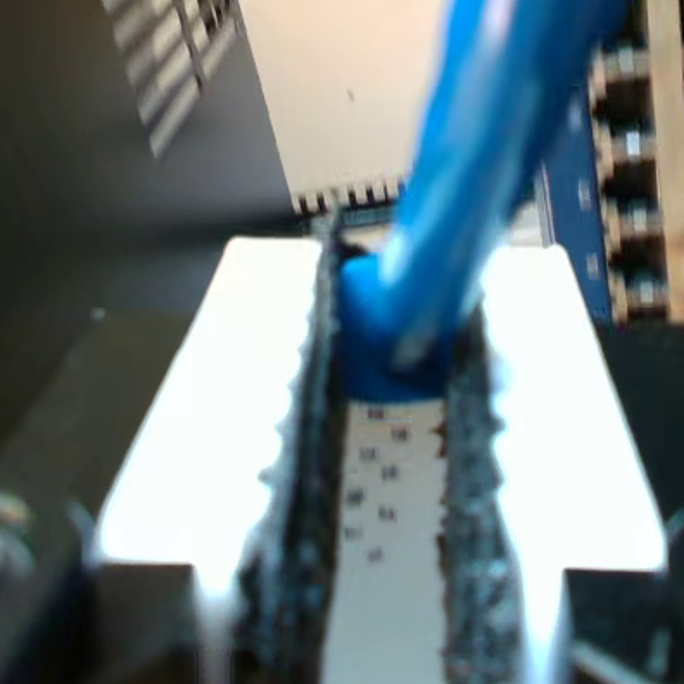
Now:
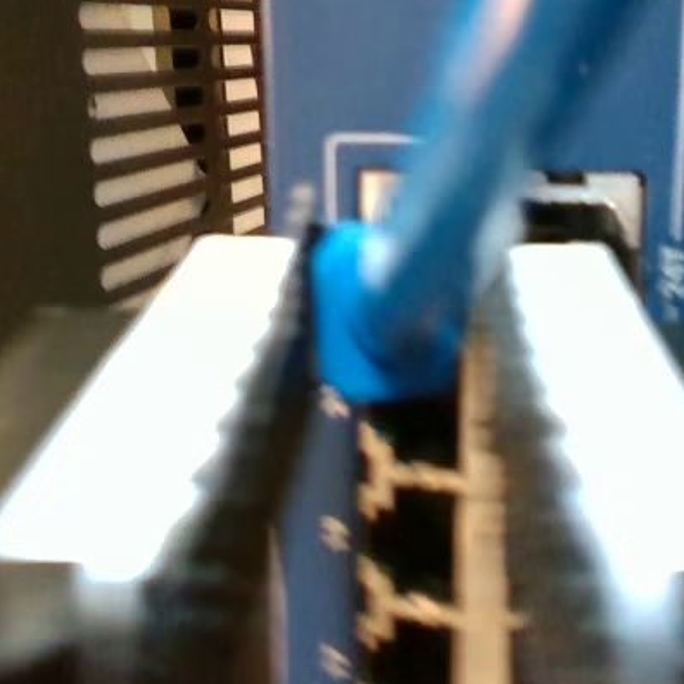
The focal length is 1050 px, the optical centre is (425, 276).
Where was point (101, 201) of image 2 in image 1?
[106, 12]
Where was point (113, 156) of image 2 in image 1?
out of view
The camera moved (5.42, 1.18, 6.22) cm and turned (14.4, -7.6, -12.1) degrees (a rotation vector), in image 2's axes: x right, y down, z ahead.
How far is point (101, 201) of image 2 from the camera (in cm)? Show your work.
Match in image 1: (106, 12)
Lens distortion: small
Without the rotation = (106, 12) rotated by (-14.4, 7.6, 12.1) degrees = (292, 241)
Parallax in x = 292 - 101 = 191 px
Pixels from centre = 292 - 425 = -133 px
Depth = (focal length * move right - pixels from centre * move ahead) / parallax = (1050 * 5.42 - (-133) * 6.22) / 191 = (5691 - (-827.26)) / 191 = 6518.26 / 191 = 34.1 cm
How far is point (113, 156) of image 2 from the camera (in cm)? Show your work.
Match in image 1: out of view, so can't triangulate
Depth by eye ≈ 34.4 cm
